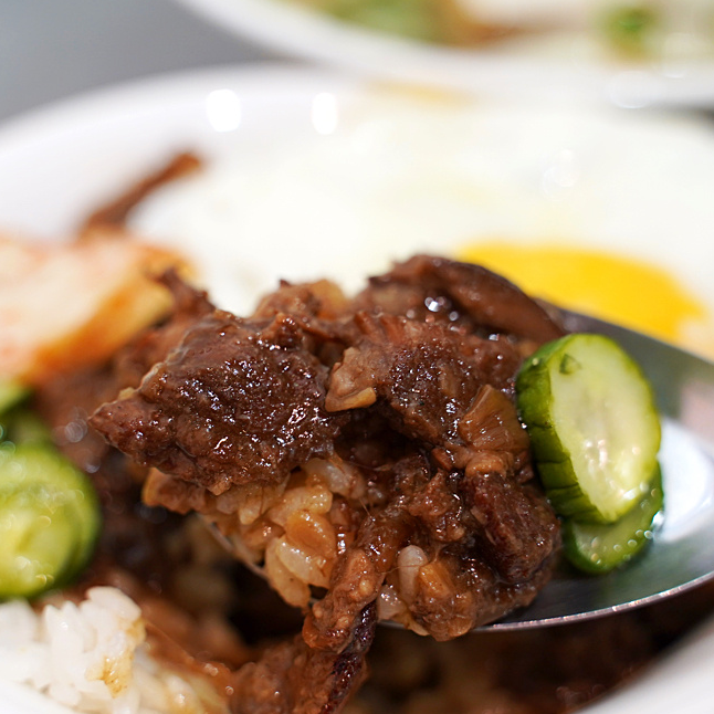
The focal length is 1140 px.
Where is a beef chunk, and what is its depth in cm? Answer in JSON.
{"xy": [227, 406], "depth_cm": 11.3}
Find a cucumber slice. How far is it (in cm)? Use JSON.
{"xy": [590, 427], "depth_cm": 12.1}
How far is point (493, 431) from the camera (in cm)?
11.8
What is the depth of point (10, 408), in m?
0.156
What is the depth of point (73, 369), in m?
0.161
